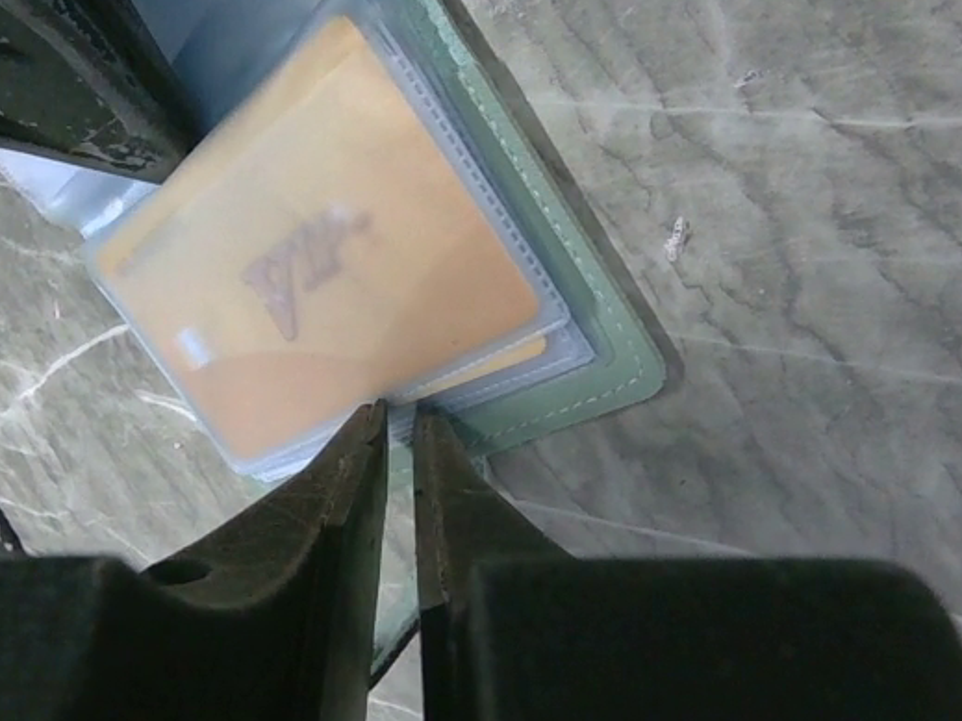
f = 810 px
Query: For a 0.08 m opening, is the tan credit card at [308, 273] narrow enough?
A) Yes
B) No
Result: A
